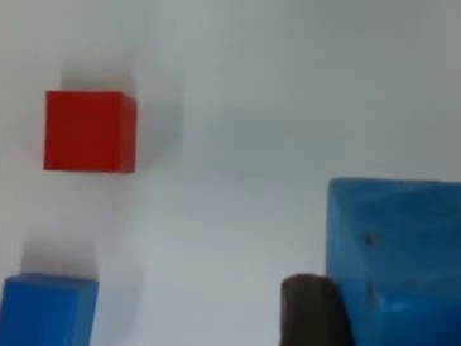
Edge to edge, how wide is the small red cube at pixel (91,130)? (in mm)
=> Around 36mm across.
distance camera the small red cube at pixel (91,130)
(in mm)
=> Maybe 294mm.
